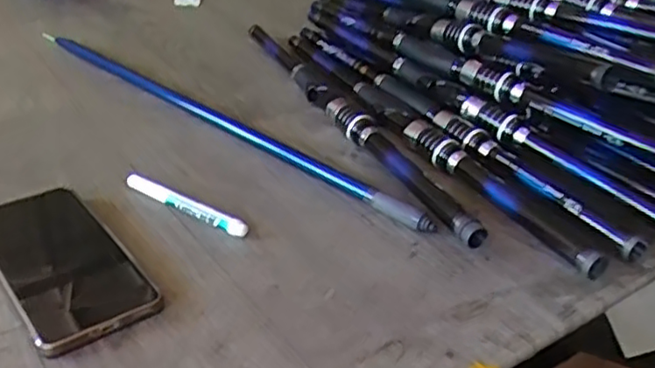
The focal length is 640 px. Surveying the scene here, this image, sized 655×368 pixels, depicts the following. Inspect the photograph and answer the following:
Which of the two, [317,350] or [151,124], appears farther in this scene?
[151,124]

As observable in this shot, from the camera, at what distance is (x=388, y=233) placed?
48.7 centimetres

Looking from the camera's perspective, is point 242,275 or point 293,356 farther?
point 242,275

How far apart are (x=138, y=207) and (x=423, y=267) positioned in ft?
0.731

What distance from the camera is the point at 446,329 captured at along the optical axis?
0.395 meters

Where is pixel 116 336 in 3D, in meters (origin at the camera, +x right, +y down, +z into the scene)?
(-0.124, 0.090, 0.379)

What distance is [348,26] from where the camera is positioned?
77.2 centimetres

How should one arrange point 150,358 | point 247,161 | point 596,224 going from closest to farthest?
point 150,358, point 596,224, point 247,161

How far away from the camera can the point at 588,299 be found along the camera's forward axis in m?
0.431

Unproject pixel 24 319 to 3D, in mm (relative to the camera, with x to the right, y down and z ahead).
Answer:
(-178, 80, 378)

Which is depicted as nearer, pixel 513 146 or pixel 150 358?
pixel 150 358

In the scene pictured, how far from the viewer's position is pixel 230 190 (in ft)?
1.714

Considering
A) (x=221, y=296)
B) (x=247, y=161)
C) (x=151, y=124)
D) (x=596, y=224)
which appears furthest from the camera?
(x=151, y=124)

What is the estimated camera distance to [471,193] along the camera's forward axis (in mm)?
520

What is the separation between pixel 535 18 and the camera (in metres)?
0.628

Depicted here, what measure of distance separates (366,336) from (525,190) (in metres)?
0.213

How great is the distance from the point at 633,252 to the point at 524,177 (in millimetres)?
105

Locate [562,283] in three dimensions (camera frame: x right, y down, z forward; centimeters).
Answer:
(16.1, 6.8, 44.0)

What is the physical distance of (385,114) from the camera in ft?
2.086

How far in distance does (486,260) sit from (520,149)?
152 mm

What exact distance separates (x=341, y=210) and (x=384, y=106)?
171 mm

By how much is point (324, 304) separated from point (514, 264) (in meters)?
0.141

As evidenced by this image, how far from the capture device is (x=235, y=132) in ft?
1.975
